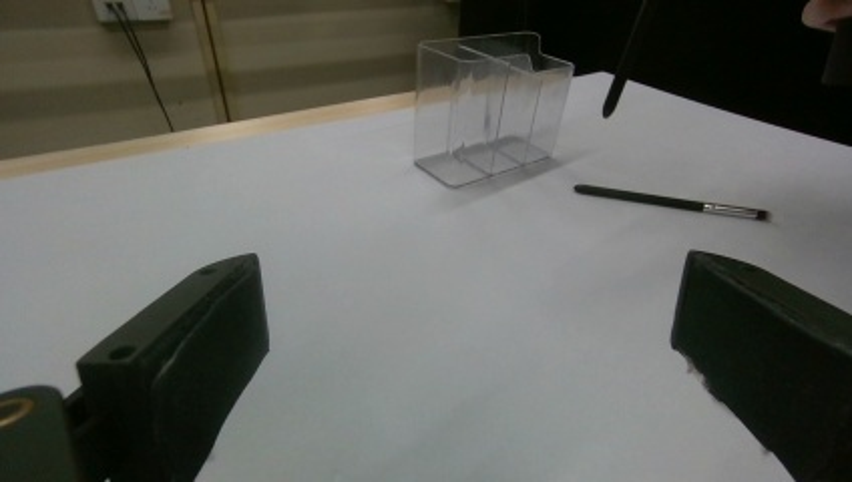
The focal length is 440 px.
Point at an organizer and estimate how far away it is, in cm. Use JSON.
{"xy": [493, 85], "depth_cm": 31.7}
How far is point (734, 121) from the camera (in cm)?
52.7
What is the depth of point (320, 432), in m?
0.18
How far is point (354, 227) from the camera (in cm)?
30.1
